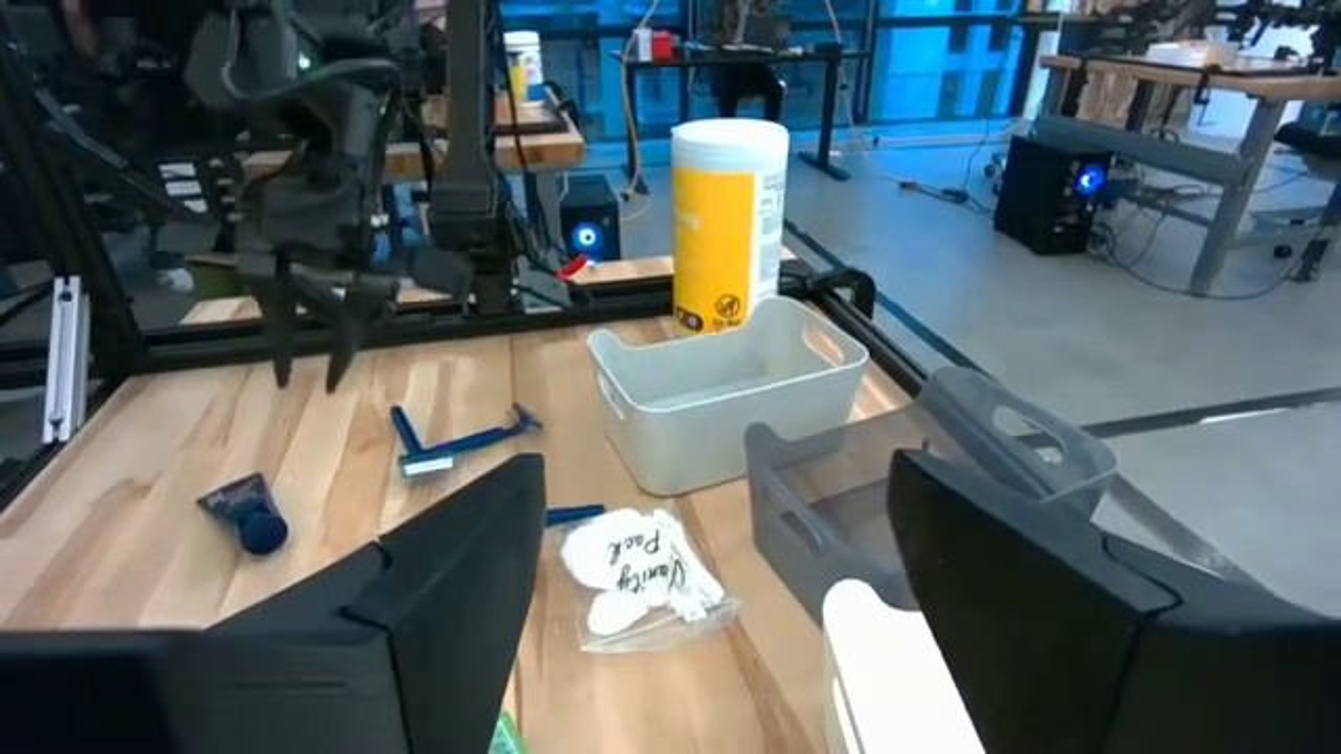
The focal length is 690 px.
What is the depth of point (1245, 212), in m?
3.12
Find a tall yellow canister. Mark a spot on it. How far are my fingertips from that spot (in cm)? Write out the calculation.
Where the fingertips would meet: pixel (733, 490), depth ≈ 10.9 cm
Tall yellow canister: pixel (728, 149), depth ≈ 59.3 cm
Ahead = object depth − fingertip depth = 59.3 − 10.9 = 48.4 cm
Right of the fingertips ≈ 4.2 cm
Down from the fingertips ≈ -21.3 cm
Total distance = √(ahead² + right² + down²) = √(48.4² + 4.2² + (-21.3)²) = 53.0 cm
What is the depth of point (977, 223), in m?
3.92
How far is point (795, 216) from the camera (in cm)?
407.0
